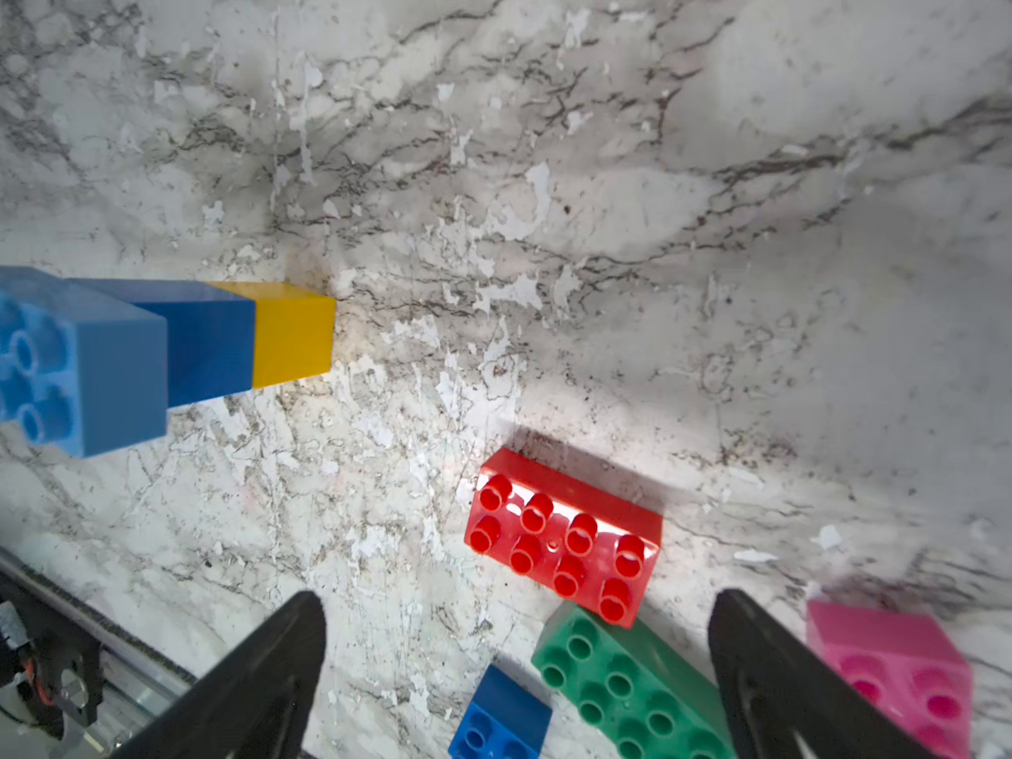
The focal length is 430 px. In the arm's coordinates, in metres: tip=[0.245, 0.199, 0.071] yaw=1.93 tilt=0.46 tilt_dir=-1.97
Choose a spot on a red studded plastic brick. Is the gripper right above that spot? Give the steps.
Red studded plastic brick: at (577, 539)
Going straight down, the gripper lands at: (561, 515)
Offset right in the picture ≈ 0.006 m
Offset up in the picture ≈ -0.006 m
Picture right, in the arm's axes = (cos(yaw), sin(yaw)) = (cos(1.93), sin(1.93)) = (-0.352, 0.936)
Picture up, in the arm's axes = (-sin(yaw), cos(yaw)) = (-0.936, -0.352)
Move = offset right × picture right + offset up × picture up = 0.006 × (-0.352, 0.936) + (-0.006) × (-0.936, -0.352) = (0.004, 0.008) m
Target = tip + move = (0.245, 0.199) + (0.004, 0.008) = (0.249, 0.207) m
Length of the move = √(0.004² + 0.008²) = 0.009 m
Lined up (within 0.02 m)? 0.009 < 0.02, so yes
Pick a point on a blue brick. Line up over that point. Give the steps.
Blue brick: at (50, 351)
Going straight down, the gripper lands at: (561, 515)
Offset right in the picture ≈ -0.099 m
Offset up in the picture ≈ 0.054 m
Picture right, in the arm's axes = (cos(yaw), sin(yaw)) = (cos(1.93), sin(1.93)) = (-0.352, 0.936)
Picture up, in the arm's axes = (-sin(yaw), cos(yaw)) = (-0.936, -0.352)
Move = offset right × picture right + offset up × picture up = -0.099 × (-0.352, 0.936) + 0.054 × (-0.936, -0.352) = (-0.016, -0.112) m
Target = tip + move = (0.245, 0.199) + (-0.016, -0.112) = (0.229, 0.087) m
Length of the move = √((-0.016)² + (-0.112)²) = 0.113 m
Lined up before moving (within 0.02 m)? 0.113 ≥ 0.02, so no
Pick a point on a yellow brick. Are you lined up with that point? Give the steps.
Yellow brick: at (295, 314)
Going straight down, the gripper lands at: (561, 515)
Offset right in the picture ≈ -0.108 m
Offset up in the picture ≈ 0.061 m
Picture right, in the arm's axes = (cos(yaw), sin(yaw)) = (cos(1.93), sin(1.93)) = (-0.352, 0.936)
Picture up, in the arm's axes = (-sin(yaw), cos(yaw)) = (-0.936, -0.352)
Move = offset right × picture right + offset up × picture up = -0.108 × (-0.352, 0.936) + 0.061 × (-0.936, -0.352) = (-0.019, -0.123) m
Target = tip + move = (0.245, 0.199) + (-0.019, -0.123) = (0.226, 0.076) m
Length of the move = √((-0.019)² + (-0.123)²) = 0.124 m
Lined up (within 0.02 m)? 0.124 ≥ 0.02, so no
